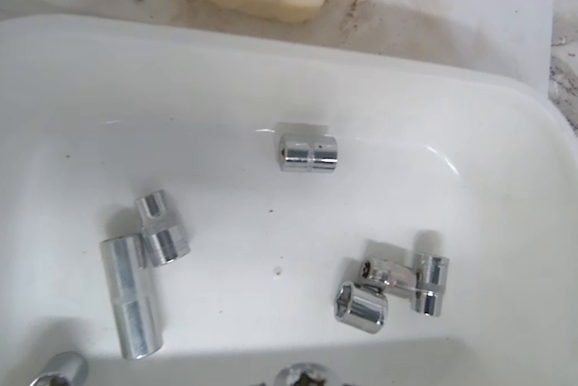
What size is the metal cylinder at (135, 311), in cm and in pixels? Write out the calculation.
Actual size ≈ 4.9 cm
Edges: (121, 237), (144, 356)
Apparent size = √((144 − 121)² + (356 − 237)²) = 121 px
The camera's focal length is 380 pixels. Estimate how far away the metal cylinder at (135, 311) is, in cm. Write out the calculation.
Distance from the camera = focal length × actual size ÷ apparent size = 380 × 4.9 ÷ 121 = 15.4 cm
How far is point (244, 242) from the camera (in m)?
0.185
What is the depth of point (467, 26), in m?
0.205
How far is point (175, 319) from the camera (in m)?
0.177
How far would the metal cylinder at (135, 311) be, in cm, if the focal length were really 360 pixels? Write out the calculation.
Distance from the camera = focal length × actual size ÷ apparent size = 360 × 4.9 ÷ 121 = 14.6 cm
